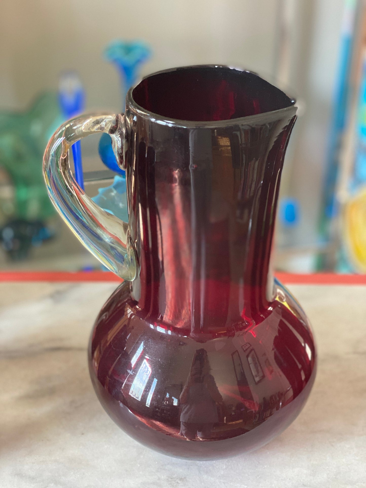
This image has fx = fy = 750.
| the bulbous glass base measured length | 13.4 cm |
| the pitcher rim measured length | 9.1 cm |
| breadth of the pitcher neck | 7.9 cm |
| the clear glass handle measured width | 5.1 cm |
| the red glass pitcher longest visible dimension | 23.3 cm |
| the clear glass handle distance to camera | 46.3 cm |
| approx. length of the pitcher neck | 11.7 cm |
